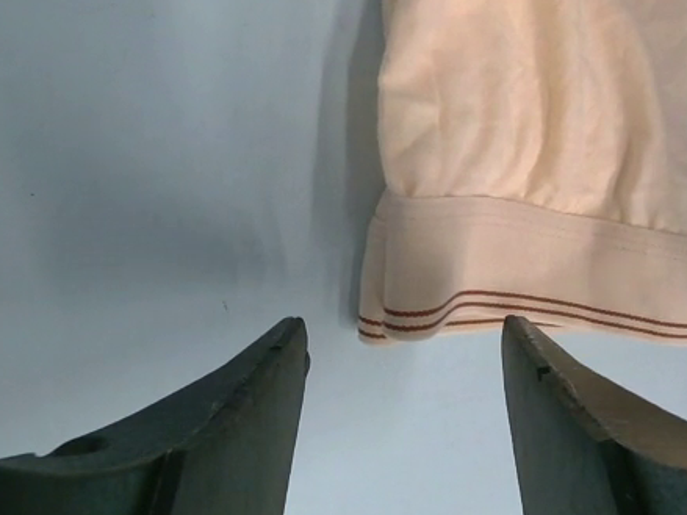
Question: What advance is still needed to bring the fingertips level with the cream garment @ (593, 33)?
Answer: Approximately 8.2 cm

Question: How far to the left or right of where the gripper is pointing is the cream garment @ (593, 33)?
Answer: 5.8 cm right

